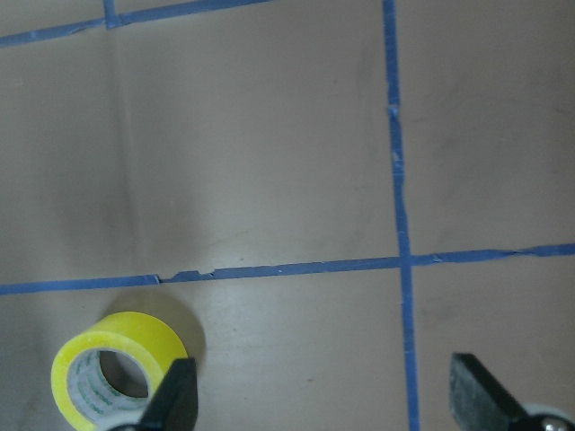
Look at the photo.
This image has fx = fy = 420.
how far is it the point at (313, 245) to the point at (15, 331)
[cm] That's roughly 32.7 cm.
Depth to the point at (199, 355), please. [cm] It's roughly 40.5 cm from the lens.
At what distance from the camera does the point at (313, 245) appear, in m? I'd estimate 0.374 m.
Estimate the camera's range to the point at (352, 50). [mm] It's 346 mm away.
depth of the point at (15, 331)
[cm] 43.1 cm.
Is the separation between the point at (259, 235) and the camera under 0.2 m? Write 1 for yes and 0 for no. 0
